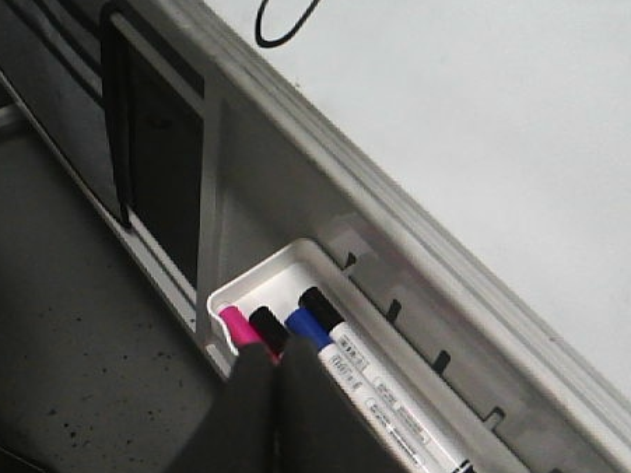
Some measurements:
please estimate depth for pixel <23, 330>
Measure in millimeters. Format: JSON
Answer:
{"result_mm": 1140}
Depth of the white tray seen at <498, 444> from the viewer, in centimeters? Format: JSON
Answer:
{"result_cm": 37.9}
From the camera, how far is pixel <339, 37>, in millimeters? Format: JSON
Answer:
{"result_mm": 313}
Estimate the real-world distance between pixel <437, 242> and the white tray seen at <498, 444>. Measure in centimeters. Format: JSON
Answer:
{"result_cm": 15.7}
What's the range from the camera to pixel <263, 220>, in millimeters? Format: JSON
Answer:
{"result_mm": 489}
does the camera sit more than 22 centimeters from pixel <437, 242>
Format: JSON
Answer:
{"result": true}
